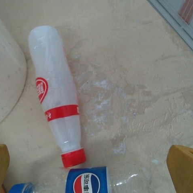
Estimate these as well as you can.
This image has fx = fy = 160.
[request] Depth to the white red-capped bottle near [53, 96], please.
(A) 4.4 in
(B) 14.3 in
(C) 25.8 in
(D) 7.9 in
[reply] (D) 7.9 in
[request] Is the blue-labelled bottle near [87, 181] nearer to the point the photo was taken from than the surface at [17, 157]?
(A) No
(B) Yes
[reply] (B) Yes
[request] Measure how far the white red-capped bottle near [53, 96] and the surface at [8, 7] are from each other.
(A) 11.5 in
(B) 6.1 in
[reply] (A) 11.5 in
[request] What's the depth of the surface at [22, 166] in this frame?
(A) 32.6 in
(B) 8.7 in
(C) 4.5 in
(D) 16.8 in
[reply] (B) 8.7 in
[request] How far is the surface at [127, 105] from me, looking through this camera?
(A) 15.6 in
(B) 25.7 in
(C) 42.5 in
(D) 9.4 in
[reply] (D) 9.4 in
